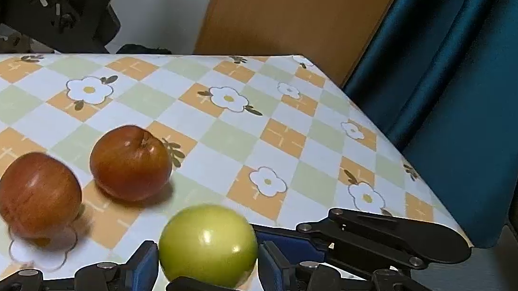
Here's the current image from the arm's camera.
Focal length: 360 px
the small brown round fruit seen at (130, 164) width, estimated ... 6.3 centimeters
the small brown round fruit seen at (130, 164) distance from viewpoint ... 26.2 centimeters
